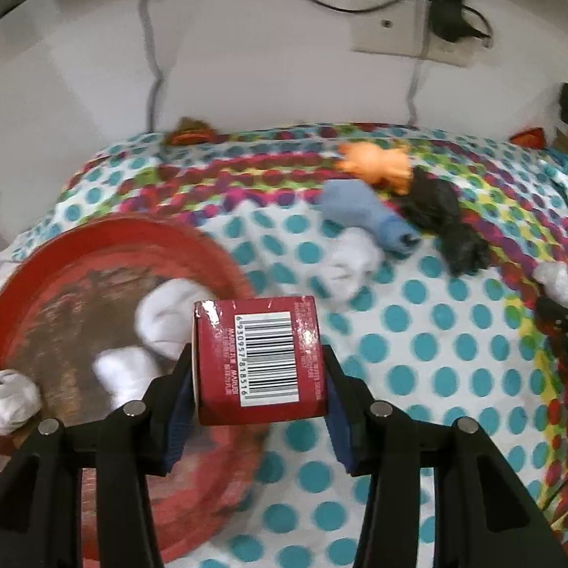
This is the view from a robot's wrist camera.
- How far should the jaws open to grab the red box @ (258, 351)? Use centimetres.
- Looks like 4.4 cm.
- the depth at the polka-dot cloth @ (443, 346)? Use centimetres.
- Roughly 20.4 cm from the viewpoint.
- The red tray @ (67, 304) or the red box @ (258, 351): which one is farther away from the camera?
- It would be the red tray.
